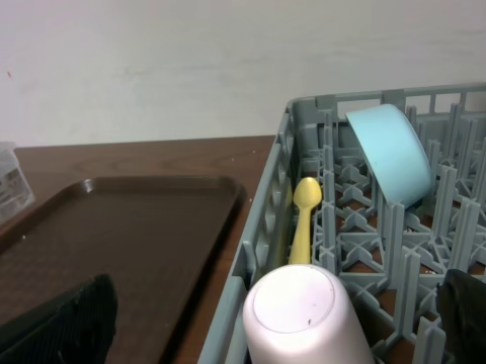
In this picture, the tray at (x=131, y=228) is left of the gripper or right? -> left
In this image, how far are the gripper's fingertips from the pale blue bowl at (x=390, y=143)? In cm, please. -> 23.7 cm
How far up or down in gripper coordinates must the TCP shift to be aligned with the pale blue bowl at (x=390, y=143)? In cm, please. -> down: 2.1 cm
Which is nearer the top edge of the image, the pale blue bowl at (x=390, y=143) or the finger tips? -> the pale blue bowl at (x=390, y=143)
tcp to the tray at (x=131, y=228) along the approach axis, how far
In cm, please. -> 28.8 cm
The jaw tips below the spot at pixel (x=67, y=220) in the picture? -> yes
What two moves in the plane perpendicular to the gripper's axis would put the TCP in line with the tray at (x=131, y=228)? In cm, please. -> left: 18.4 cm / down: 16.1 cm
